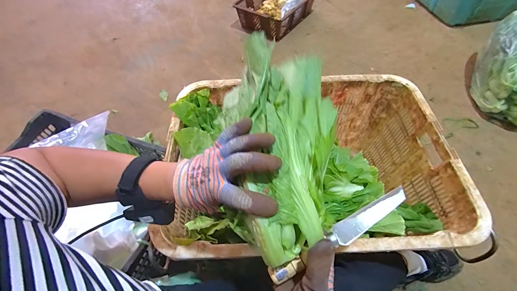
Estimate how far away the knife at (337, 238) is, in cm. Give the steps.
Opposite edges: (399, 185), (315, 290)
Physical size parallel to the image plane ≈ 17.1 cm
Size in the image = √((399 − 315)² + (290 − 185)²) = 134 px
Focal length ≈ 240 px
Distance = focal length × physical size ÷ size in the image = 240 × 17.1 ÷ 134 = 30.6 cm
